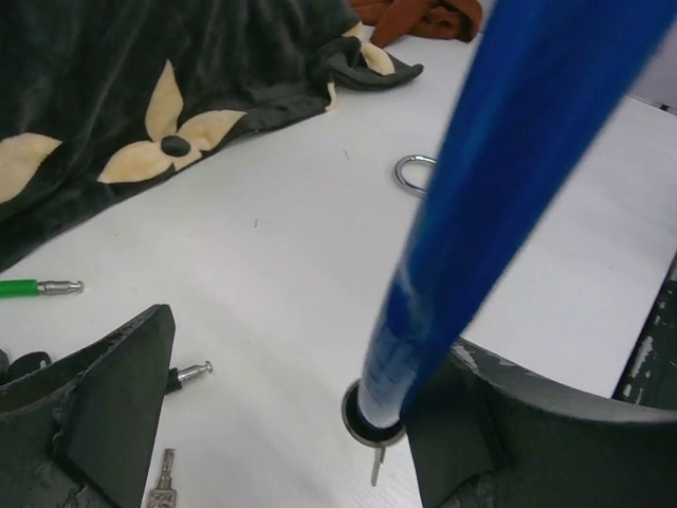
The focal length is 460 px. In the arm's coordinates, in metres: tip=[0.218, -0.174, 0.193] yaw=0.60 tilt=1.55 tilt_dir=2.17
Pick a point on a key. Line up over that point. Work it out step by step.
Key: at (378, 459)
Where the gripper would land: (273, 461)
Gap right in the image ≈ 0.066 m
Gap up in the image ≈ -0.001 m
Image right, in the arm's axes = (cos(yaw), sin(yaw)) = (cos(0.60), sin(0.60)) = (0.825, 0.565)
Image up, in the arm's axes = (-sin(yaw), cos(yaw)) = (-0.565, 0.825)
Move = gap right × image right + gap up × image up = 0.066 × (0.825, 0.565) + (-0.001) × (-0.565, 0.825) = (0.055, 0.036) m
Target = tip + move = (0.218, -0.174) + (0.055, 0.036) = (0.273, -0.138) m
Distance to move = √(0.055² + 0.036²) = 0.066 m
Already lined up (within 0.02 m)? 0.066 ≥ 0.02, so no
